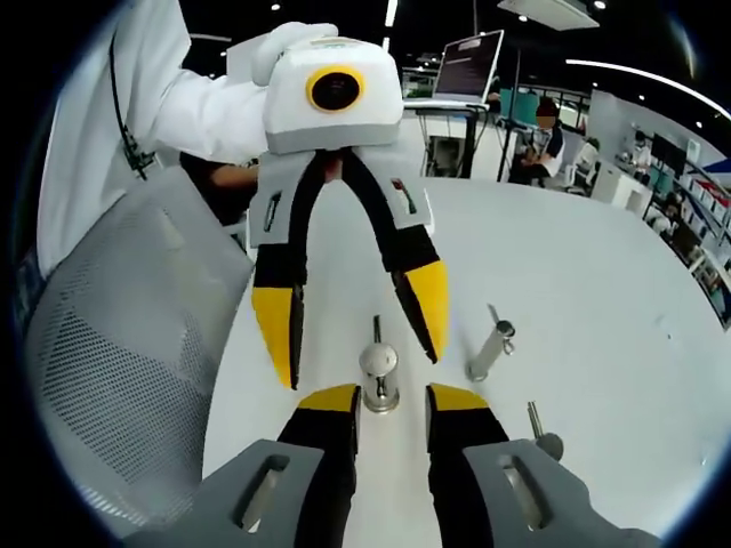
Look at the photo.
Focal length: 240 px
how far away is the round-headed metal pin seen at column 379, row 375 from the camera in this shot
I'd say 11.2cm.
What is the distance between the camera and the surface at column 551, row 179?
Somewhere near 185.8cm.
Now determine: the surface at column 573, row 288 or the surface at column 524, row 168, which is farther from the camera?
The surface at column 524, row 168, it's more distant.
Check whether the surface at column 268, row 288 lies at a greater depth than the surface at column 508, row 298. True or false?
False.
